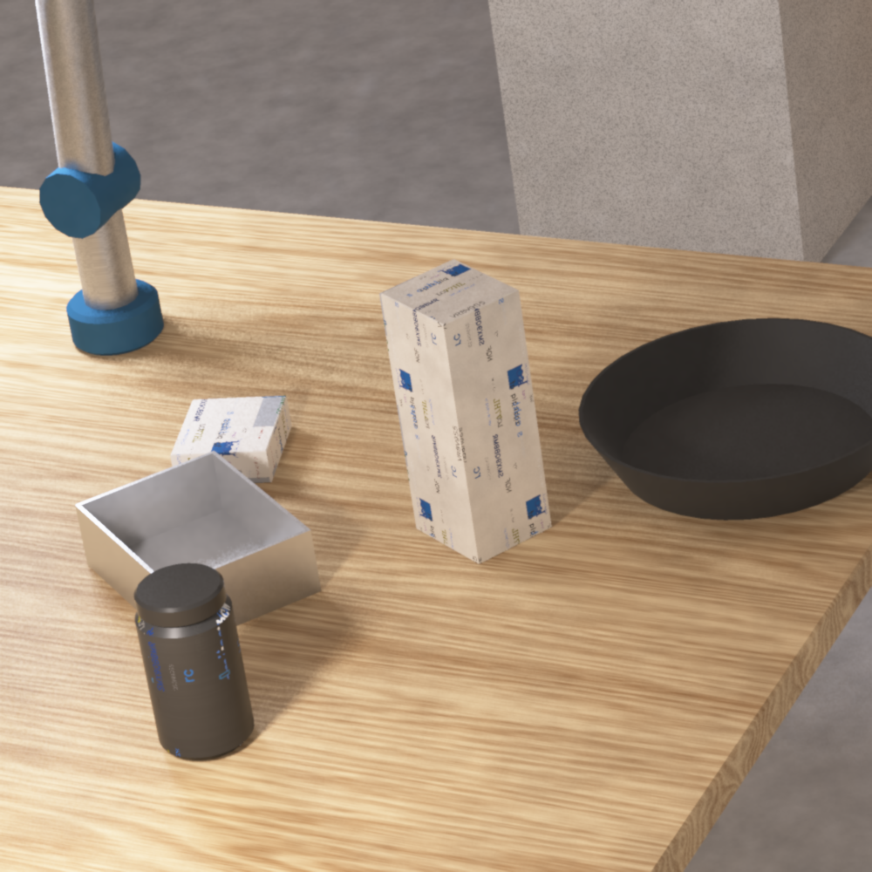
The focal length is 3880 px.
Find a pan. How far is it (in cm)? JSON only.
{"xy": [737, 417], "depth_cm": 284.5}
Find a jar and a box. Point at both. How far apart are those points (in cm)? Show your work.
Jar: pixel (193, 662), depth ≈ 250.6 cm
Box: pixel (466, 410), depth ≈ 266.5 cm
Offset across the image ≈ 24.2 cm
Depth offset = 266.5 - 250.6 = 15.9 cm
Total distance = sqrt(offset across the image^2 + depth offset^2) = sqrt(24.2^2 + 15.9^2) = 29.0 cm
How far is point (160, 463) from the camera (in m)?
2.909
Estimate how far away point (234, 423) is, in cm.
289.1
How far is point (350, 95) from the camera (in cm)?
503.6
